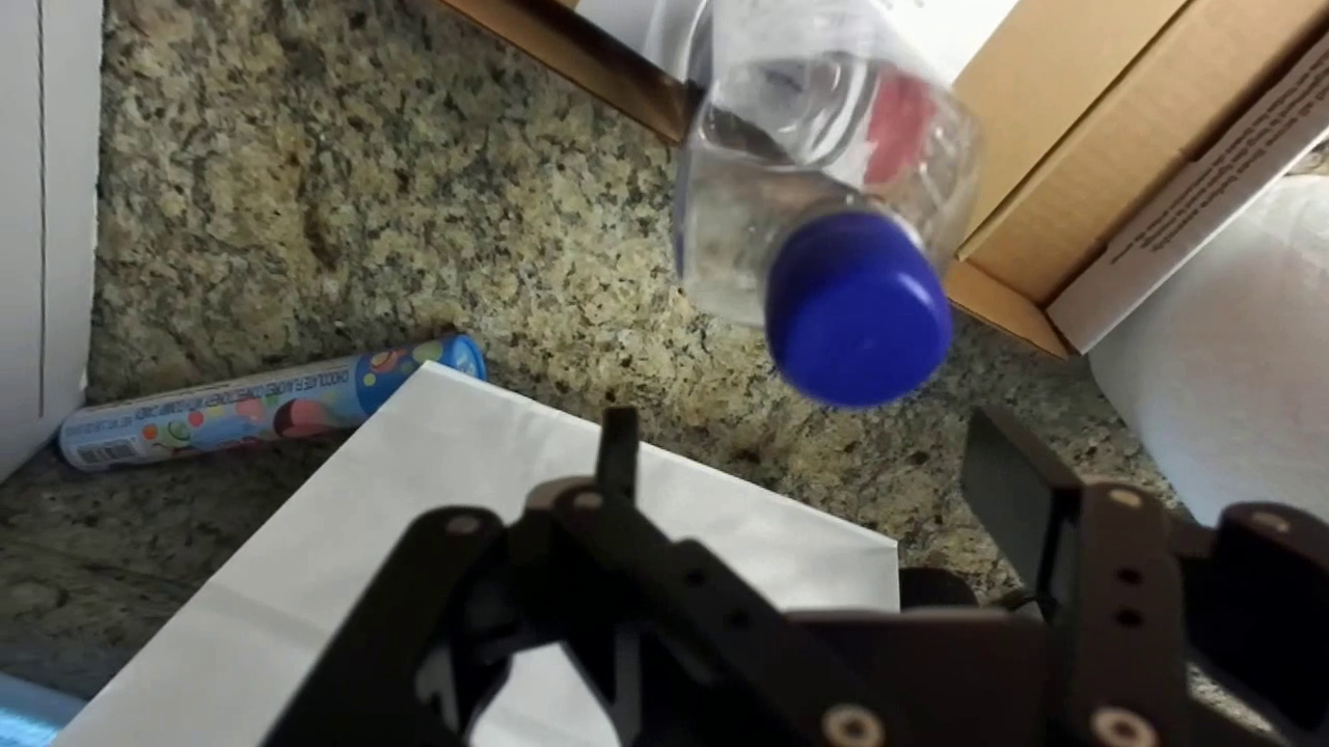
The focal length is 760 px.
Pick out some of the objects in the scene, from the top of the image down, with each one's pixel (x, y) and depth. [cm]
1. white box: [50, 52], 28.3 cm
2. brown cardboard box: [1085, 110], 28.9 cm
3. white box: [1292, 115], 28.6 cm
4. clear bottle: [826, 184], 14.6 cm
5. white plastic bag: [1222, 375], 27.6 cm
6. white box: [220, 672], 21.3 cm

